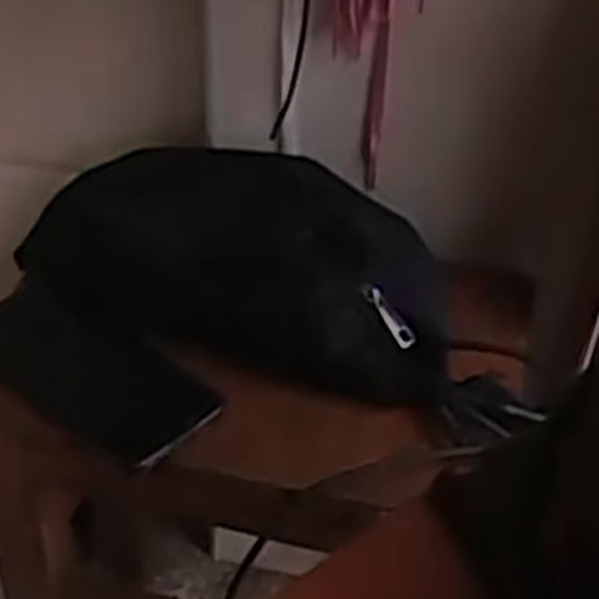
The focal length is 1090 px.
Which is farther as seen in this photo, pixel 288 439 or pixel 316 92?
pixel 316 92

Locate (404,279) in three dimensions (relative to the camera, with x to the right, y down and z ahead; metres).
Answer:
(0.062, -0.011, 0.663)

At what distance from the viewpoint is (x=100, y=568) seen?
95.0 centimetres

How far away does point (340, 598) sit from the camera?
15.52 inches

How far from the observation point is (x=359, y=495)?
59.2cm

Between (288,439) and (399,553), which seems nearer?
(399,553)

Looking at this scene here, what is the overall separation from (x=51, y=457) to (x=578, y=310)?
387 millimetres

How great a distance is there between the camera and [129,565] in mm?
966

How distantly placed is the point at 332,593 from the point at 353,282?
0.929ft

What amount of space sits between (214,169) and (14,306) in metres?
0.157

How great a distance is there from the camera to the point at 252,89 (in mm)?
706

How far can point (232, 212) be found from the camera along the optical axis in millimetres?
711

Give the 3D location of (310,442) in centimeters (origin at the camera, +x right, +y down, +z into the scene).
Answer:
(0.6, 8.1, 61.2)

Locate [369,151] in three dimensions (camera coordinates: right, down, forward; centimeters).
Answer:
(4.4, -9.3, 72.5)

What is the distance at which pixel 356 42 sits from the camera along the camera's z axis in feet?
2.247

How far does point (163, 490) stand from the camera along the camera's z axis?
0.608 m

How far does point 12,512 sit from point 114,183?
0.225 metres

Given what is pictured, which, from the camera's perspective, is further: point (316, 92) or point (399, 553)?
point (316, 92)

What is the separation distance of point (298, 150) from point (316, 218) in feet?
0.146

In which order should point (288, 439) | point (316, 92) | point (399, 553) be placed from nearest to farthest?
point (399, 553), point (288, 439), point (316, 92)

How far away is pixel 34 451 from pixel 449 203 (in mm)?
331

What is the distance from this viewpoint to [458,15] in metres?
0.671

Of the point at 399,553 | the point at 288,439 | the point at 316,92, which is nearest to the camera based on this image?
the point at 399,553
